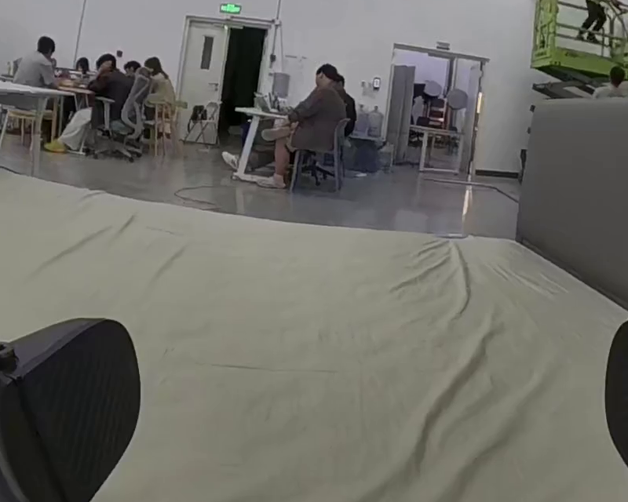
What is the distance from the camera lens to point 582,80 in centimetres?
592.2

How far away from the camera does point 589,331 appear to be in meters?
0.817

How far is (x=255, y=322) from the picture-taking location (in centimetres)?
81.2

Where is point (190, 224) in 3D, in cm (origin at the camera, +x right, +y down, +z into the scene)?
(-36.7, -6.5, 131.4)

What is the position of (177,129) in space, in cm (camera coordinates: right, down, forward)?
(-223.0, -184.0, 679.0)

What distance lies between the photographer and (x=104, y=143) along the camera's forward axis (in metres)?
4.727

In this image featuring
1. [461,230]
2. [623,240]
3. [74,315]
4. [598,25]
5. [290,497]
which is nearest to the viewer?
[290,497]

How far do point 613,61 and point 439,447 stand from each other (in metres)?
7.404

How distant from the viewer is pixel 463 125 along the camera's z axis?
722.8 cm

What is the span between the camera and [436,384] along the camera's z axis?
0.667 meters

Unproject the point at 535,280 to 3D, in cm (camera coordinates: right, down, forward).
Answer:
(57.9, 10.6, 110.5)

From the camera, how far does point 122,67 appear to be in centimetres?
663.1

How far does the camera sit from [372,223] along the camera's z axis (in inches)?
146.84

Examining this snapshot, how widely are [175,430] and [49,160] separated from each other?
177.50 inches

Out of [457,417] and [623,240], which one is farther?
[623,240]

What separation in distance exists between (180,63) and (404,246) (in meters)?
6.544

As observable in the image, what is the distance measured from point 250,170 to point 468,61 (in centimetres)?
459.2

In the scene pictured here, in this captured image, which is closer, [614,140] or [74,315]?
[74,315]

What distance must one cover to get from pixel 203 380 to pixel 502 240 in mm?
1206

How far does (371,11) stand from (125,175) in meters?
4.845

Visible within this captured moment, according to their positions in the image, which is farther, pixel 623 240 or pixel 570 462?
pixel 623 240

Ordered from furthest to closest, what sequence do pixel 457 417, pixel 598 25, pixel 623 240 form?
1. pixel 598 25
2. pixel 623 240
3. pixel 457 417

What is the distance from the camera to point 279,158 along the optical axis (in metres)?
4.403
